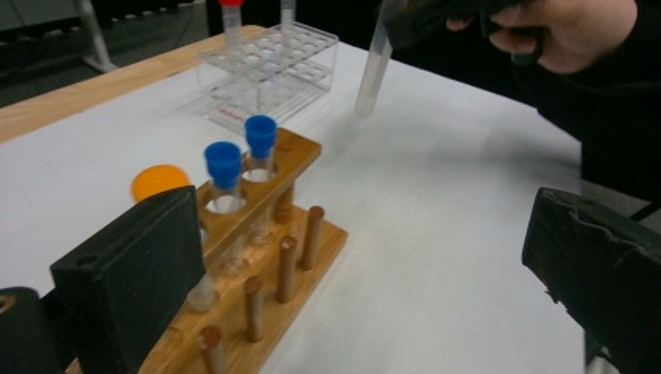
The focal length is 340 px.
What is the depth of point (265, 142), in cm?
17.2
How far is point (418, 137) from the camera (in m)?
0.406
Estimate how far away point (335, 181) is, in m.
0.332
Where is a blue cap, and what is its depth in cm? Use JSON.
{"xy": [222, 151], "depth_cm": 15.4}
